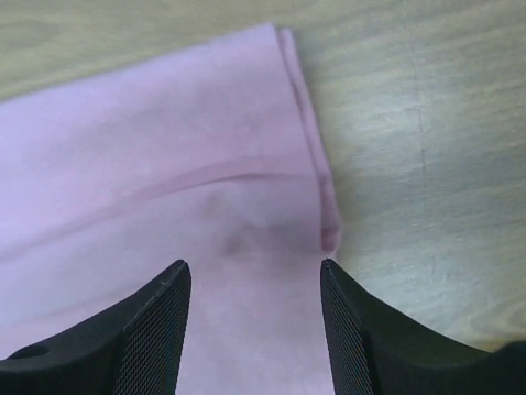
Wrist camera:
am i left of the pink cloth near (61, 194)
Nope
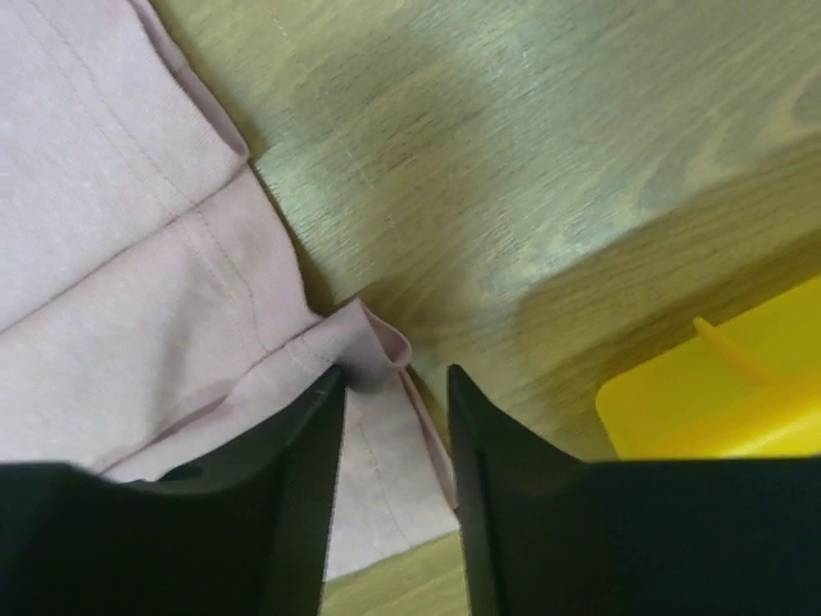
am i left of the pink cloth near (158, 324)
Nope
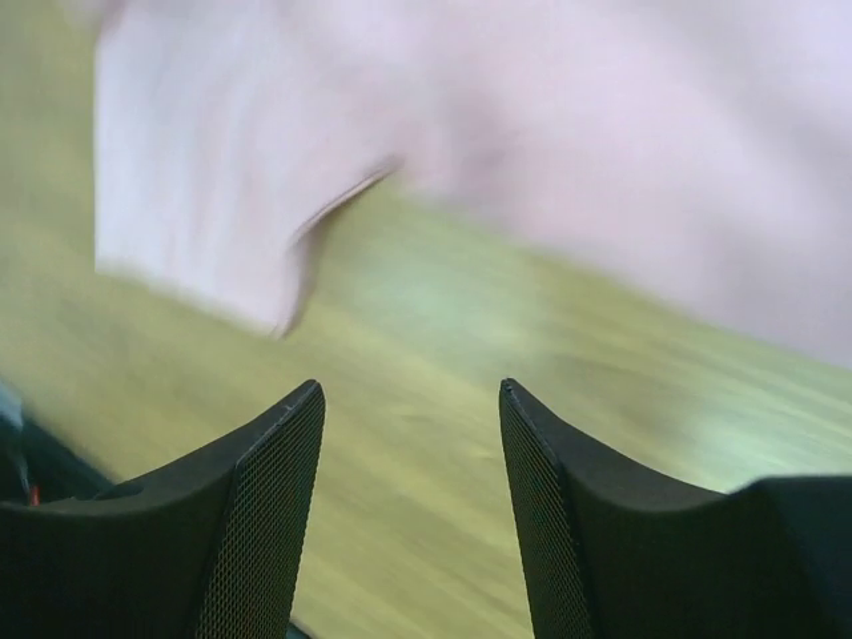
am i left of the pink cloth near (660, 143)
Yep
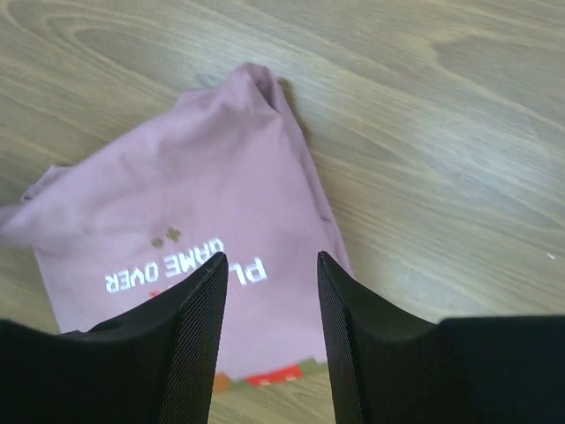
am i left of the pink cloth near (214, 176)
Nope
